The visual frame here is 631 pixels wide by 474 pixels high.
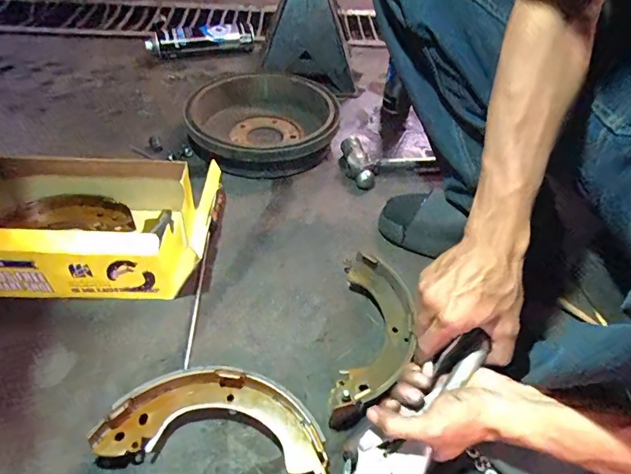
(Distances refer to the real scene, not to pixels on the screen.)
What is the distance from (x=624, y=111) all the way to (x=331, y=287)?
0.39 m

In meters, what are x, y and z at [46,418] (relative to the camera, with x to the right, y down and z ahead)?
(-0.290, 0.195, 0.471)

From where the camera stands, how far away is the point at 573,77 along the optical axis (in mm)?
390

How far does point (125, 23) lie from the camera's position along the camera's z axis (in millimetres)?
1408

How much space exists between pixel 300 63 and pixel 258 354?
71.2 cm

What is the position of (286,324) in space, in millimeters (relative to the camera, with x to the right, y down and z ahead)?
(-38, 116, 577)

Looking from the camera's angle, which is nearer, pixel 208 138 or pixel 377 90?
pixel 208 138

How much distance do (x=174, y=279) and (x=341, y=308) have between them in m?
0.23

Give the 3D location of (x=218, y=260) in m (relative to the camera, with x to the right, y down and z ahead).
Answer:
(-0.143, 0.034, 0.643)

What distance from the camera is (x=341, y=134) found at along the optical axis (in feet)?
2.96

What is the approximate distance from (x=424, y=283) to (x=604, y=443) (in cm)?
18.7

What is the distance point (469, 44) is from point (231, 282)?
1.402 feet

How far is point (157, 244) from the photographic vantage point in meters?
0.53

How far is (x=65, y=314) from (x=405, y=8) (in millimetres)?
566

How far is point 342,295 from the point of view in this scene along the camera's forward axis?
620 mm

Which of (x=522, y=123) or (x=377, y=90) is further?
(x=377, y=90)

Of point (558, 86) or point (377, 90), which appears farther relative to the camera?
point (377, 90)

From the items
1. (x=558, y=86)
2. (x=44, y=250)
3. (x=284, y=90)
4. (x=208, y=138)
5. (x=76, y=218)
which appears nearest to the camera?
(x=558, y=86)

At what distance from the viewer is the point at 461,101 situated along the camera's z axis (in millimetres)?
540

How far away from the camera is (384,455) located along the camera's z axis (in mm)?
406

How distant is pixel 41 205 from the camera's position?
2.131 feet

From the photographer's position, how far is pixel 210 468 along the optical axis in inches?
17.60

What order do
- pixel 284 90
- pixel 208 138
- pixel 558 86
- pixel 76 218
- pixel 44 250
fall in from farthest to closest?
pixel 284 90 → pixel 208 138 → pixel 76 218 → pixel 44 250 → pixel 558 86
